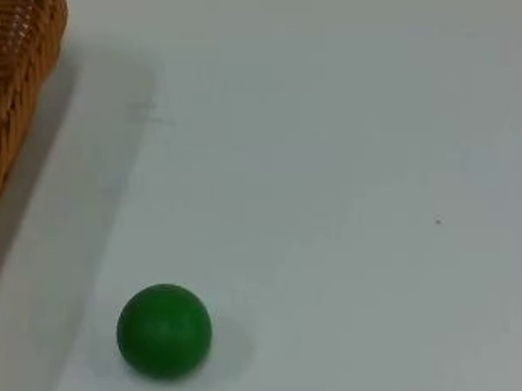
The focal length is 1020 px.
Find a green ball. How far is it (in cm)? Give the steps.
Position in the image: (164, 324)
Endpoints: (117, 331), (211, 331)
Size in the image = 211 - 117 = 94 px
Physical size ≈ 4.3 cm
Distance from the camera = focal length · physical size / size in the image = 1020 · 4.3 / 94 = 46.7 cm
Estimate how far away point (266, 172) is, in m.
0.575
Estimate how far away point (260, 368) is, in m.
0.484
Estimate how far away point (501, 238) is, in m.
0.543
